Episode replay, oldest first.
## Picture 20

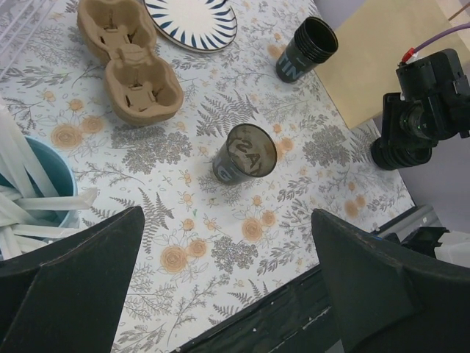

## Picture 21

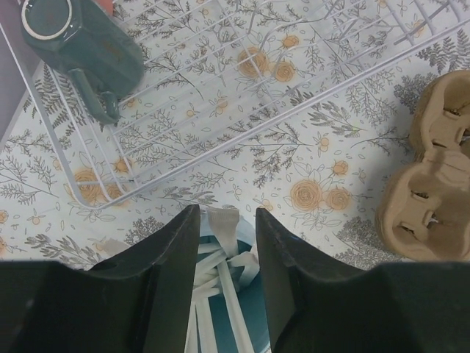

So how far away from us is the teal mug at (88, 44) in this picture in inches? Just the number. 10.2
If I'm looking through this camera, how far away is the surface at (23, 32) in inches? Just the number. 9.8
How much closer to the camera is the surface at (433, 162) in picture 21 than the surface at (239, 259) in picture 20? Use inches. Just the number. 6.8
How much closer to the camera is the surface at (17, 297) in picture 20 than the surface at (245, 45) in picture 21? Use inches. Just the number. 12.1
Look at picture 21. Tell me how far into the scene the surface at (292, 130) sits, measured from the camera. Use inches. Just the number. 14.4
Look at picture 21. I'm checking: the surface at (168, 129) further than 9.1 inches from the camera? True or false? true
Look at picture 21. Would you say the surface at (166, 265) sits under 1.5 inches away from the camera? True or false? false
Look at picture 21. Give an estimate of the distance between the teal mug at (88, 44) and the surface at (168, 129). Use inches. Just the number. 5.2
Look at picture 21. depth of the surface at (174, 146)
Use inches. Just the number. 14.4
